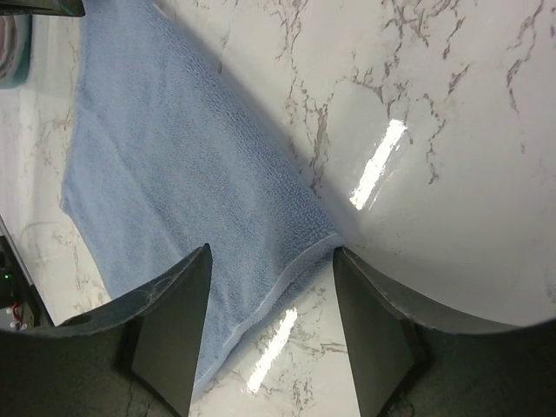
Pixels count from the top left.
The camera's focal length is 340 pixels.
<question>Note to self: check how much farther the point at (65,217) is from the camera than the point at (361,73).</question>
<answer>Close to 0.249 m.</answer>
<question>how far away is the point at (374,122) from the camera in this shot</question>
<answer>0.134 m.</answer>
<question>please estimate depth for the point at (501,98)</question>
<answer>About 0.106 m from the camera.</answer>
